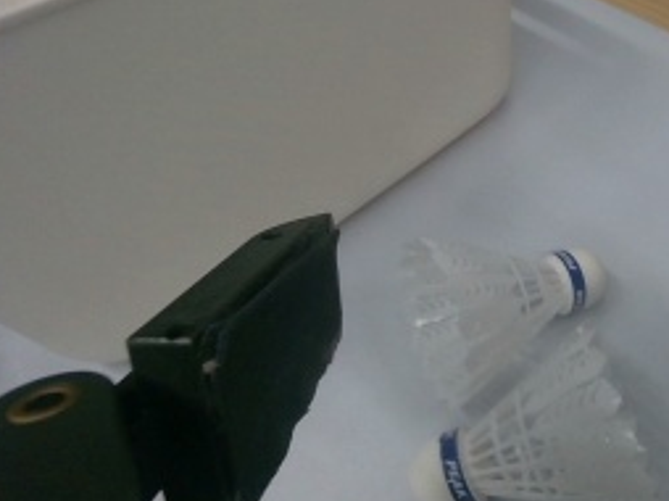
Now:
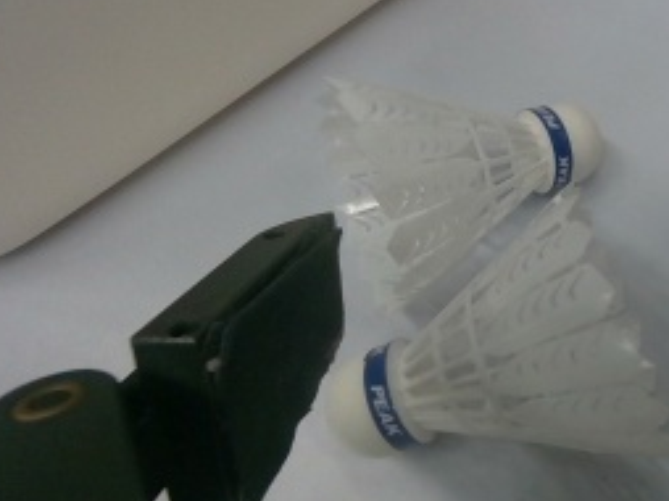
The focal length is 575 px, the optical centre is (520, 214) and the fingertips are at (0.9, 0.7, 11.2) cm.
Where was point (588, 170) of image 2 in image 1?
[597, 296]
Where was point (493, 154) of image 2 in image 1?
[530, 289]
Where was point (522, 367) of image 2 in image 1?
[556, 449]
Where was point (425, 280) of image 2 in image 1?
[482, 383]
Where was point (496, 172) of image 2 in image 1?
[530, 300]
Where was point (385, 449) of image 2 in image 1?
out of view
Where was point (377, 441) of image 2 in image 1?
out of view
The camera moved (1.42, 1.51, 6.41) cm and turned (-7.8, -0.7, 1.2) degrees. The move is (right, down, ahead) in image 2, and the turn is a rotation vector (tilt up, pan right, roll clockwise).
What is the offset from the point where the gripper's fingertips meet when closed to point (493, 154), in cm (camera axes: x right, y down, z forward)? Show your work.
Same point in image 1: (530, 289)
Lens distortion: small
Corrected for the turn = (530, 289) rotated by (7.8, 0.7, -1.2) degrees = (538, 210)
Shift in y = 210 - 154 = 56 px
Pixels from centre = 210 - 214 = -4 px
Depth = (focal length × move down - pixels from centre × move ahead) / shift = (575 × 1.51 - (-4) × 6.41) / 56 = (868.25 - (-25.64)) / 56 = 893.89 / 56 = 16.0 cm
Right of the camera = (x - centre x) × depth / focal length = (493 - 520) × 16.0 / 575 = -0.8 cm
Down from the camera = (y - centre y) × depth / focal length = (154 - 214) × 16.0 / 575 = -1.7 cm
Offset = (right, down, depth) - fingertips = (-0.8, -1.7, 16.0) - (0.9, 0.7, 11.2) = (-1.7, -2.4, 4.8) cm
Between the fingers? no
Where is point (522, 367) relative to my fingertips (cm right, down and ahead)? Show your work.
Same point in image 1: (556, 449)
Lens distortion: small
Corrected for the turn = (556, 449) rotated by (7.8, 0.7, -1.2) degrees = (565, 361)
Shift in x = 565 - 522 = 43 px
Pixels from centre = 565 - 520 = 45 px
Depth = (focal length × move right - pixels from centre × move ahead) / shift = (575 × 1.42 - 45 × 6.41) / 43 = (816.5 - 288.45) / 43 = 528.05 / 43 = 12.3 cm
Right of the camera = (x - centre x) × depth / focal length = (522 - 520) × 12.3 / 575 = 0.0 cm
Down from the camera = (y - centre y) × depth / focal length = (367 - 214) × 12.3 / 575 = 3.3 cm
Offset = (right, down, depth) - fingertips = (0.0, 3.3, 12.3) - (0.9, 0.7, 11.2) = (-0.9, 2.6, 1.1) cm
Between the fingers? no
